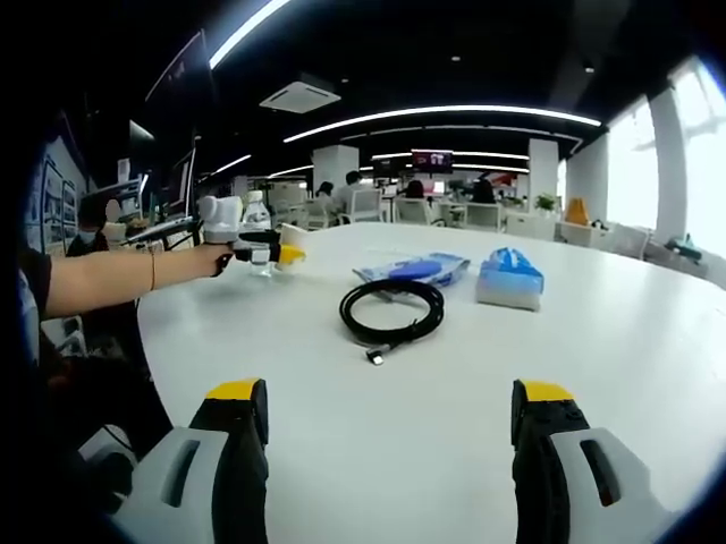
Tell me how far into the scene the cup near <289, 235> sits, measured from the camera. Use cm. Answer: 40 cm.
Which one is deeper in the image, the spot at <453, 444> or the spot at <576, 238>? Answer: The spot at <576, 238>.
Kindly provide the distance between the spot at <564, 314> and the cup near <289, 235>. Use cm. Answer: 48 cm.
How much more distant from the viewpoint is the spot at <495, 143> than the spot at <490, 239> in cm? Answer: 331 cm.
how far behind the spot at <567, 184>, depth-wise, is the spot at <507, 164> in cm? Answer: 84 cm.
